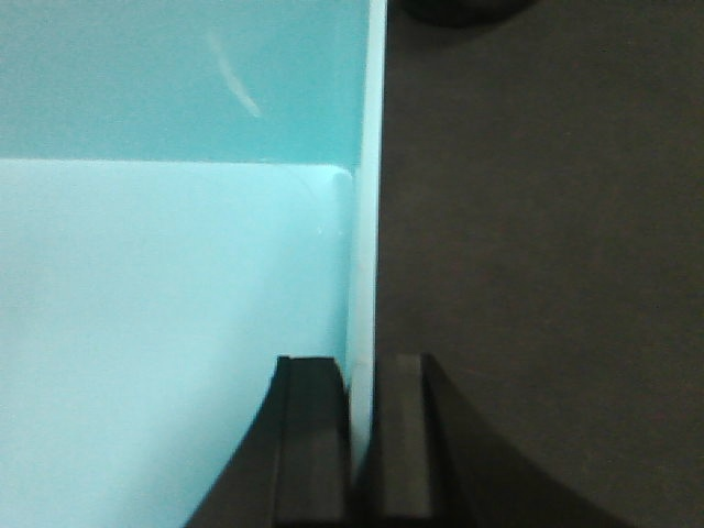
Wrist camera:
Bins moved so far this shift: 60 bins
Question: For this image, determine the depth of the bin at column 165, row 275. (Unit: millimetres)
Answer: 222 mm

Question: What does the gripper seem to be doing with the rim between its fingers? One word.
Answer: Grasping

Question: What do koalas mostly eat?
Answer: Eucalyptus leaves

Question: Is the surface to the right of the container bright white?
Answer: No, it's dark grey-brown.

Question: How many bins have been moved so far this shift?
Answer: 60 bins have been moved so far this shift.

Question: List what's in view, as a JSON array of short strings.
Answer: ["light blue bin", "black gripper fingers", "dark surface", "dark object at the top edge"]

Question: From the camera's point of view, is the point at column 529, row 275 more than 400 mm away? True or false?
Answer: true

